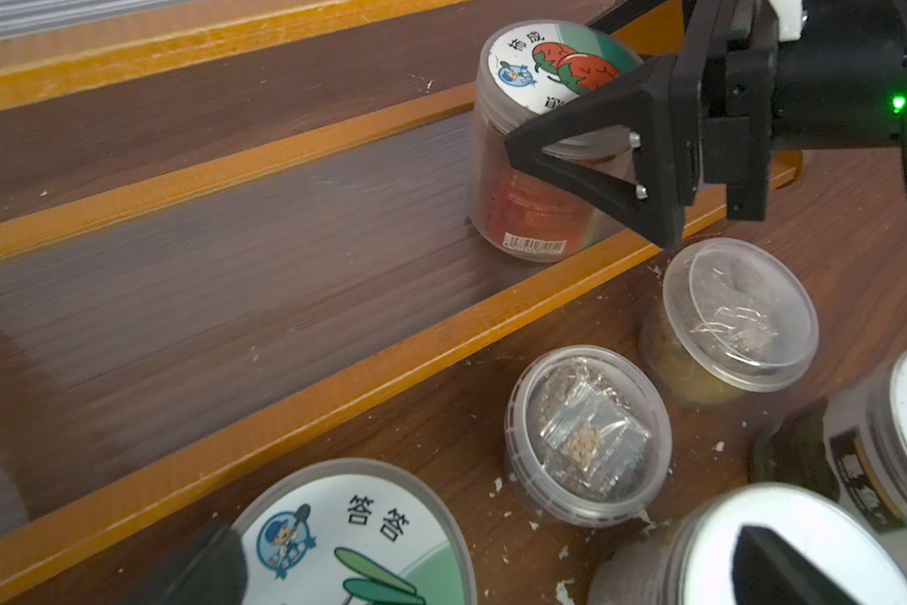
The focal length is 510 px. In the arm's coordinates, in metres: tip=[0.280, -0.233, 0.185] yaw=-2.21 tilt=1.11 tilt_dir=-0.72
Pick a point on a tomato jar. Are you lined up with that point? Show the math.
Tomato jar: at (519, 207)
Going straight down, the gripper lands at: (438, 570)
Error right in the picture ≈ 0.036 m
Error up in the picture ≈ 0.145 m
Picture right, in the arm's axes = (cos(yaw), sin(yaw)) = (cos(-2.21), sin(-2.21)) = (-0.597, -0.803)
Picture up, in the arm's axes = (-sin(yaw), cos(yaw)) = (0.803, -0.597)
Move = error right · picture right + error up · picture up = 0.036 · (-0.597, -0.803) + 0.145 · (0.803, -0.597) = (0.095, -0.115) m
New position = tip + move = (0.280, -0.233) + (0.095, -0.115) = (0.375, -0.348) m
Length of the move = √(0.095² + (-0.115)²) = 0.149 m
Lined up (within 0.02 m)? 0.149 ≥ 0.02, so no
